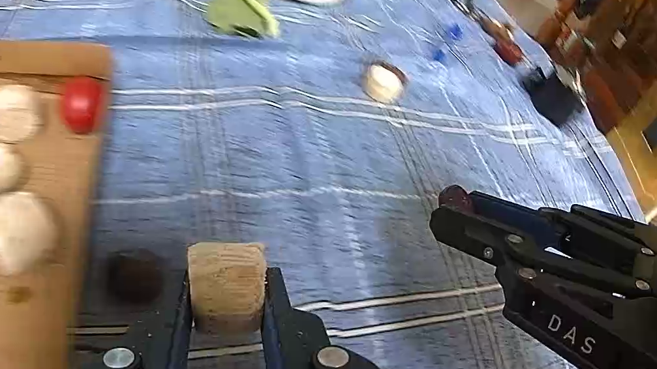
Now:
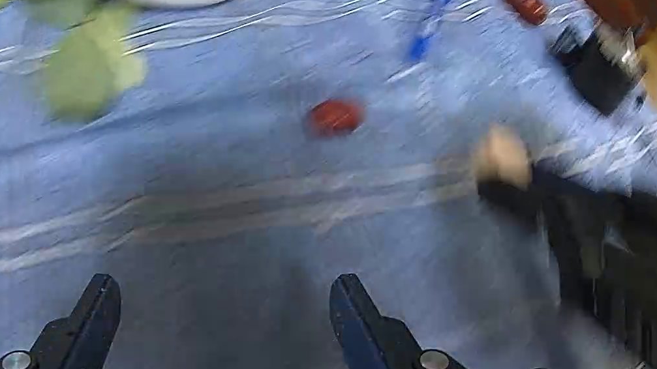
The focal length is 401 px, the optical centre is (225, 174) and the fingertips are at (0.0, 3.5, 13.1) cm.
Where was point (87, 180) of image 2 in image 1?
[252, 72]
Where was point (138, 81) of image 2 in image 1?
[278, 32]
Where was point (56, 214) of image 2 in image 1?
[231, 86]
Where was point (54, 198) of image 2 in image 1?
[230, 79]
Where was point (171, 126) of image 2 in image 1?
[301, 59]
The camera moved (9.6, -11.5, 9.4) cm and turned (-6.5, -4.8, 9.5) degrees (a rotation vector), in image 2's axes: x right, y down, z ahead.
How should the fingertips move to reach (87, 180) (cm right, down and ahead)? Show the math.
Match in image 1: (252, 72)
Lens distortion: small
With the camera's turn undone = (252, 72) rotated by (6.5, 4.8, -9.5) degrees = (266, 15)
Parallax in x = 266 - 87 = 179 px
Pixels from centre = 266 - 225 = 41 px
Depth = (focal length * move right - pixels from centre * move ahead) / parallax = (401 * 9.6 - 41 * 9.4) / 179 = (3849.6 - 385.4) / 179 = 3464.2 / 179 = 19.4 cm
Right of the camera ~ -7.0 cm
Down from the camera ~ 0.3 cm
From the fingertips = (right, down, depth) - fingertips = (-7.0, 0.3, 19.4) - (0.0, 3.5, 13.1) = (-7.0, -3.2, 6.3) cm
Between the fingers? no
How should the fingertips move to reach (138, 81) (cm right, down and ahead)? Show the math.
Match in image 1: (278, 32)
Lens distortion: small
With the camera's turn undone = (278, 32) rotated by (6.5, 4.8, -9.5) degrees = (286, -34)
Parallax in x = 286 - 138 = 148 px
Pixels from centre = 286 - 225 = 61 px
Depth = (focal length * move right - pixels from centre * move ahead) / parallax = (401 * 9.6 - 61 * 9.4) / 148 = (3849.6 - 573.4) / 148 = 3276.2 / 148 = 22.1 cm
Right of the camera ~ -5.0 cm
Down from the camera ~ -5.4 cm
From the fingertips = (right, down, depth) - fingertips = (-5.0, -5.4, 22.1) - (0.0, 3.5, 13.1) = (-5.0, -8.9, 9.0) cm
Between the fingers? no
